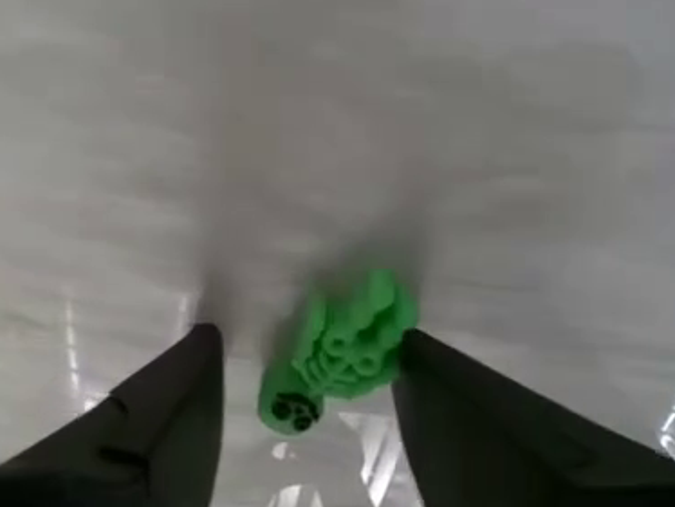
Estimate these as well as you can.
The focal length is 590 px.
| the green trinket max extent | 1.2 in. |
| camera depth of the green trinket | 3.9 in. |
